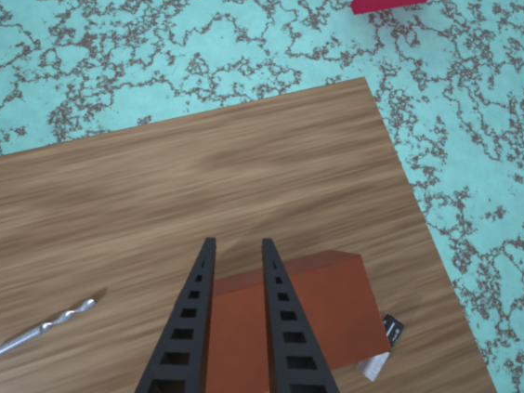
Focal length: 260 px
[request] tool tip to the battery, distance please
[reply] 0.185 m
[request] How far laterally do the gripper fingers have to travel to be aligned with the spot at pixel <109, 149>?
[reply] 0.118 m to the left
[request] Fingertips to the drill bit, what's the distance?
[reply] 0.190 m
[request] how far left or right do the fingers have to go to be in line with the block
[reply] 0.058 m to the right
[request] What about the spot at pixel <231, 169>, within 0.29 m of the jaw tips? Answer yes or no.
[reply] yes
